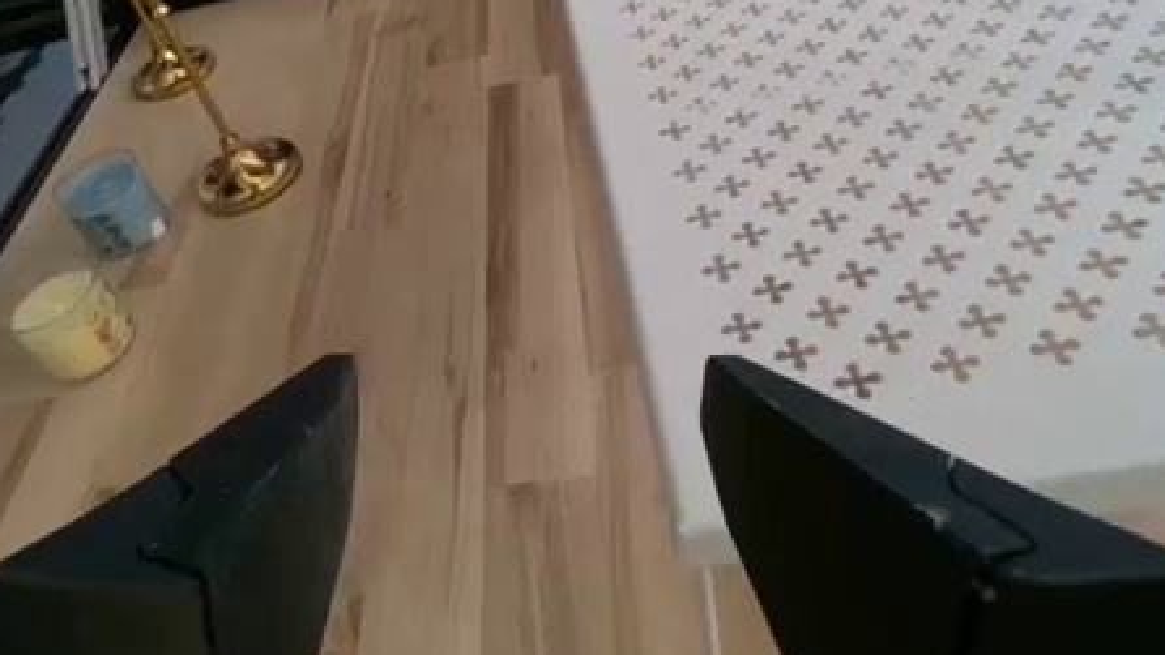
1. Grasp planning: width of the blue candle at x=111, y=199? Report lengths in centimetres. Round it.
Just about 5 cm.
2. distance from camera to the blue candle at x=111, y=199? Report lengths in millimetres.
It's about 481 mm away.
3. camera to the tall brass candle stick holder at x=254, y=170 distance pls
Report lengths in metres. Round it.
I'd estimate 0.51 m.
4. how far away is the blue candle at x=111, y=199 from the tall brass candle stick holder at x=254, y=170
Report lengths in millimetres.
Best guess: 82 mm.
